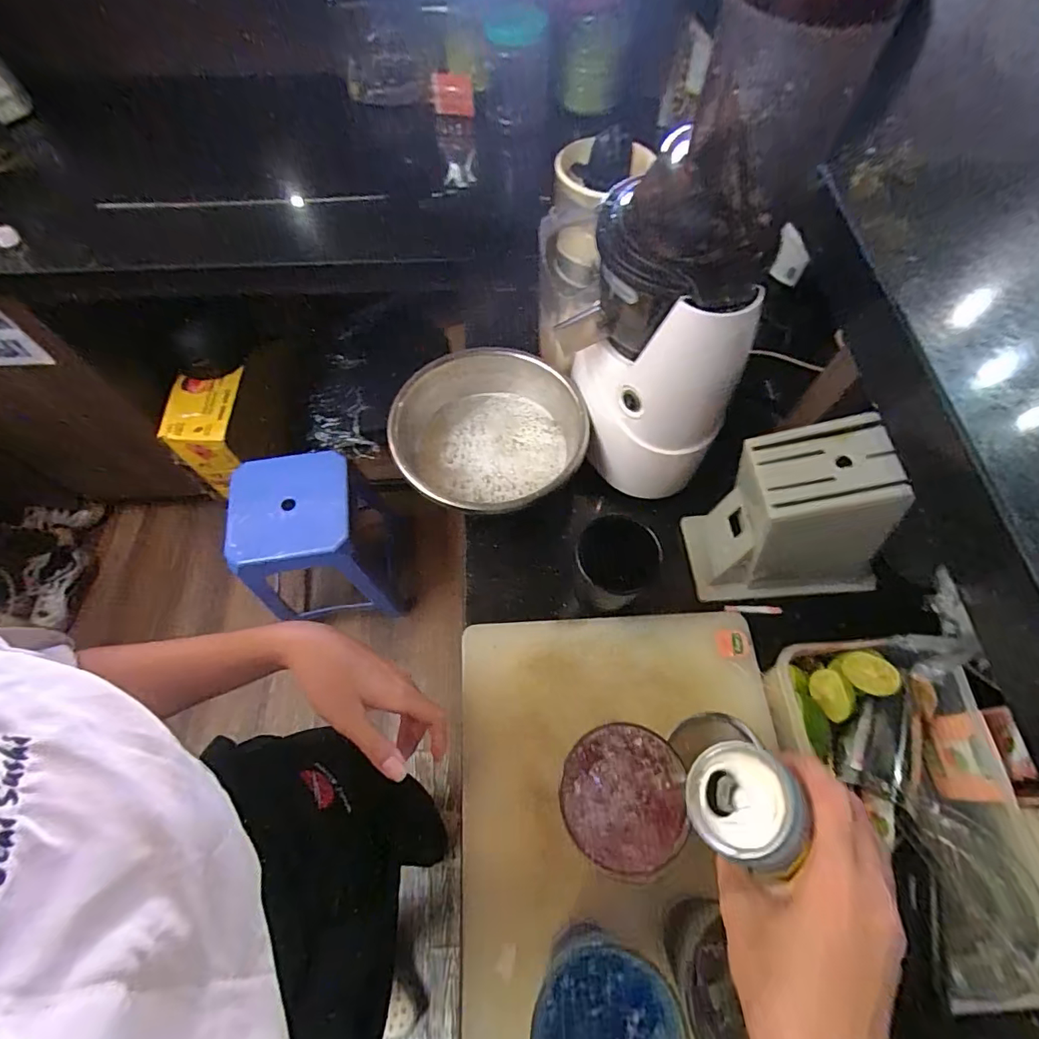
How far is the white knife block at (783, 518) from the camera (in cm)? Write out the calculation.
Endpoints: (681, 520), (903, 518)
Physical size ≈ 21.3 cm
Apparent size = sqrt((903 - 681)^2 + (520 - 518)^2) = 222 px
Focal length ≈ 500 px
Depth = focal length * physical size / apparent size = 500 * 21.3 / 222 = 48.0 cm
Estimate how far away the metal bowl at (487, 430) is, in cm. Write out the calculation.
Endpoints: (387, 430), (590, 430)
Physical size ≈ 23.6 cm
Apparent size = 590 - 387 = 203 px
Depth = focal length * physical size / apparent size = 500 * 23.6 / 203 = 58.1 cm
